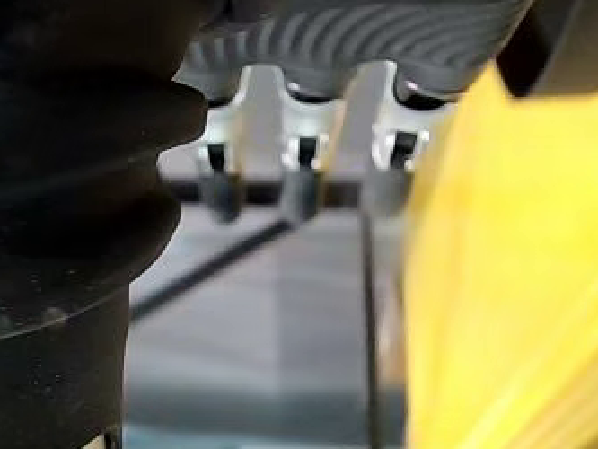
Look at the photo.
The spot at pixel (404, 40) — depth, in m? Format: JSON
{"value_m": 0.11}

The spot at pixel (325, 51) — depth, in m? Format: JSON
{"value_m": 0.11}

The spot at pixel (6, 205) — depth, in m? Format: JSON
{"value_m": 0.05}

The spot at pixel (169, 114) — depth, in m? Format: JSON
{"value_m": 0.06}

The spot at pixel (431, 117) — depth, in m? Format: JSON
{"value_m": 0.16}

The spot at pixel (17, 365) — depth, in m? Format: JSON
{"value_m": 0.06}

